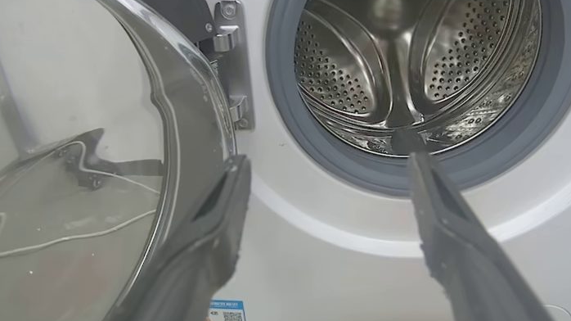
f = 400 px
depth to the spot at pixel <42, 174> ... 25.0 centimetres.
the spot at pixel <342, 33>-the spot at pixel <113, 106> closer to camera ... The spot at pixel <113, 106>.
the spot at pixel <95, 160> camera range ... 27.3 centimetres.
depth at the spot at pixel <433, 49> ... 76.0 centimetres.
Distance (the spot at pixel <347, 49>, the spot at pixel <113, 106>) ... 58.3 centimetres.
